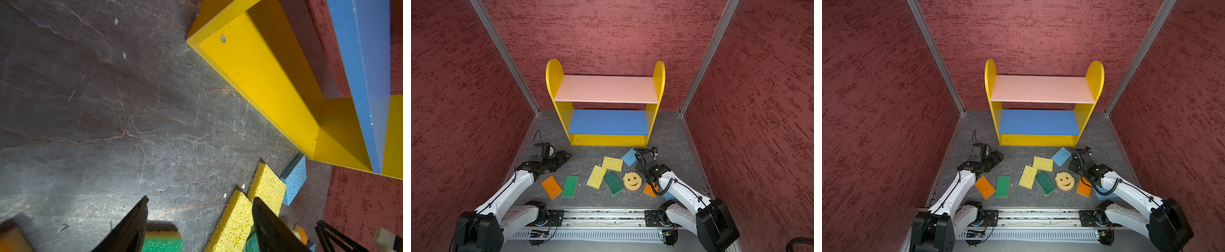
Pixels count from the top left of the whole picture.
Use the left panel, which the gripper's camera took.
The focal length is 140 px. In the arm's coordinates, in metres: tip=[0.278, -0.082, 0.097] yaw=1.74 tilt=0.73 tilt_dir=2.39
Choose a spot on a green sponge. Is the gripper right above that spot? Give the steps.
Green sponge: pixel (163, 244)
Going straight down, the gripper lands at: (154, 168)
Error right in the image: about 0.003 m
Error up in the image: about -0.077 m
Image right, in the arm's axes = (cos(yaw), sin(yaw)) = (cos(1.74), sin(1.74)) = (-0.168, 0.986)
Image up, in the arm's axes = (-sin(yaw), cos(yaw)) = (-0.986, -0.168)
Move = error right * image right + error up * image up = 0.003 * (-0.168, 0.986) + (-0.077) * (-0.986, -0.168) = (0.075, 0.016) m
Goal = tip + move = (0.278, -0.082) + (0.075, 0.016) = (0.353, -0.066) m
Distance to move = sqrt(0.075^2 + 0.016^2) = 0.077 m
Lined up (within 0.02 m)? 0.077 >= 0.02, so no
